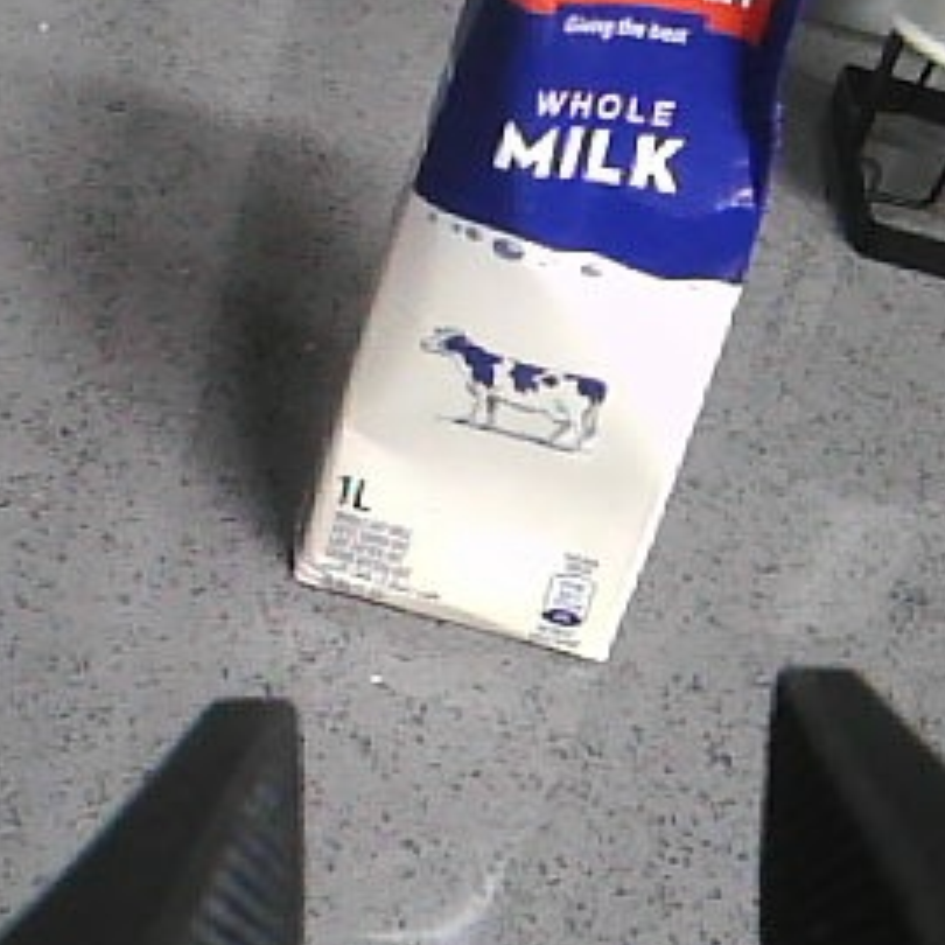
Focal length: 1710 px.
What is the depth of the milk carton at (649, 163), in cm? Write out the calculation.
Actual span ≈ 6.3 cm
Edge pixels: (439, 101), (764, 198)
Span in the image = √((764 − 439)² + (198 − 101)²) = 339 px
Depth = focal length × actual span / span in the image = 1710 × 6.3 / 339 = 31.8 cm
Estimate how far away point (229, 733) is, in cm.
10.8
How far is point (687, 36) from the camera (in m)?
0.309
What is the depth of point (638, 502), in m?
0.360
